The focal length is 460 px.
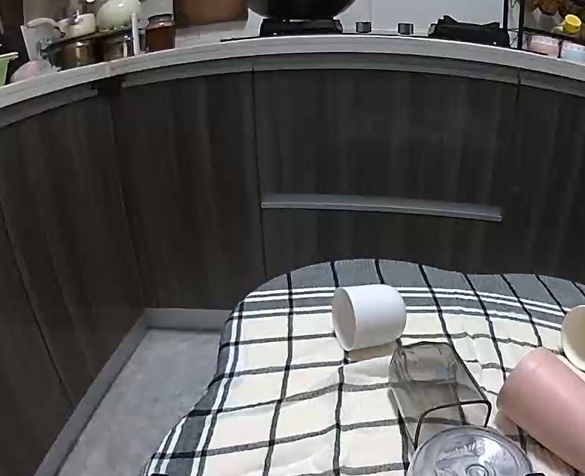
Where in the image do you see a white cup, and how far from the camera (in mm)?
(368, 315), 462 mm

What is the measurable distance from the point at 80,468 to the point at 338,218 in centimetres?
87.7

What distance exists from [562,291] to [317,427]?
0.440 meters

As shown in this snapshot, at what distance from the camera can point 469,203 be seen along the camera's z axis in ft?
3.501

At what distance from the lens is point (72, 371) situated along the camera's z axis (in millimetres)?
982

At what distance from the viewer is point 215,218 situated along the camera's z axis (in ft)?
3.983

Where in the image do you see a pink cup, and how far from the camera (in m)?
(559, 420), 0.314 m

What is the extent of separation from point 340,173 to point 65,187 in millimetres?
643

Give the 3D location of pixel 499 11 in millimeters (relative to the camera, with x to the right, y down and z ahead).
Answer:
(656, -819, 1340)

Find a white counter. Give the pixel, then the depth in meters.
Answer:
(353, 47), 0.962 meters

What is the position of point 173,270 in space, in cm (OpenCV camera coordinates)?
(-34.3, 8.4, 130.5)

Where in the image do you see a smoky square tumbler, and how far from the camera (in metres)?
[435,382], 0.369 metres

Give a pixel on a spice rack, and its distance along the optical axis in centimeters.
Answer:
(567,6), 115.9 centimeters

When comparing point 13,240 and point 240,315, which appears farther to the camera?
point 13,240

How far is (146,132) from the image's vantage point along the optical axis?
45.14 inches

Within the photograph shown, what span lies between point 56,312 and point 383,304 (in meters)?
0.783

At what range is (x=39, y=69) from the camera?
1.239 metres

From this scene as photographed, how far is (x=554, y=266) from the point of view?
1.072 m

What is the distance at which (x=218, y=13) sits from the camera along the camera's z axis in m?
1.512

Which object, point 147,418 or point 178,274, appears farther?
point 178,274

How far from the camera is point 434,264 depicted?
1.145 metres

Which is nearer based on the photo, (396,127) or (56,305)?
(56,305)
